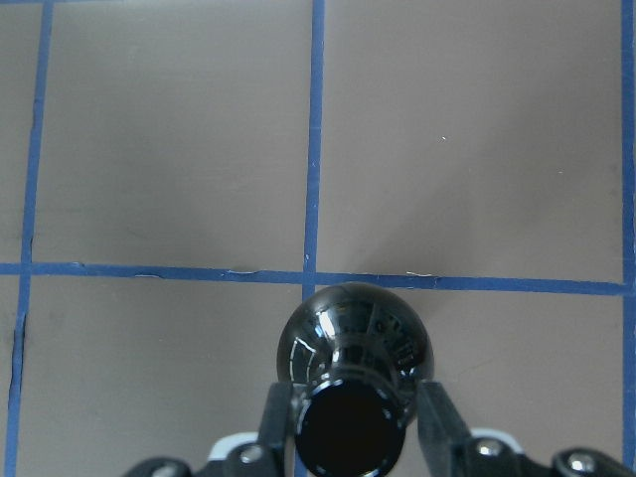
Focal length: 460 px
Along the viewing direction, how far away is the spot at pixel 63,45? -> The depth of the spot at pixel 63,45 is 399 millimetres.
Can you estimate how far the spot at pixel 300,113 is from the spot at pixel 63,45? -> A string stretched from the spot at pixel 63,45 to the spot at pixel 300,113 would measure 221 millimetres.
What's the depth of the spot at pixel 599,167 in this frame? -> The spot at pixel 599,167 is at a depth of 352 millimetres.
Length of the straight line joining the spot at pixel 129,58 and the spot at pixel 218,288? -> The distance from the spot at pixel 129,58 to the spot at pixel 218,288 is 213 millimetres.
